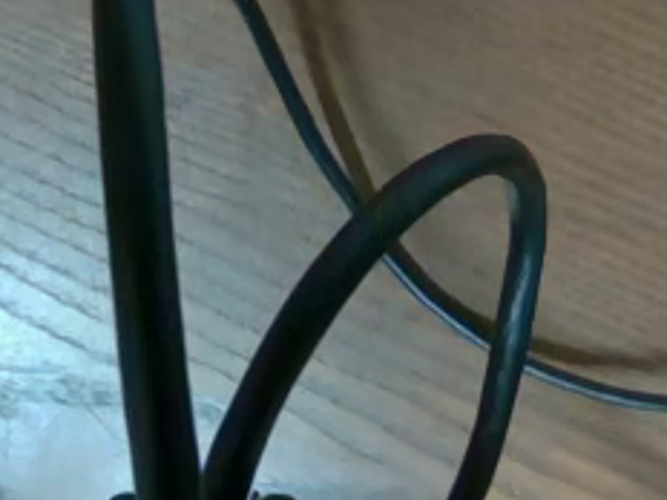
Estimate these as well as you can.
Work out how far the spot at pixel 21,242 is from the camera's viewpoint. 24.0 cm
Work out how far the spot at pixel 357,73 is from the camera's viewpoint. 24.1 cm
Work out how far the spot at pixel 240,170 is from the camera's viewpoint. 24.3 cm
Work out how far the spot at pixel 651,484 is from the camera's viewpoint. 27.7 cm
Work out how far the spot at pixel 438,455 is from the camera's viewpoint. 26.8 cm
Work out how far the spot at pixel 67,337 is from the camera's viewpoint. 24.7 cm
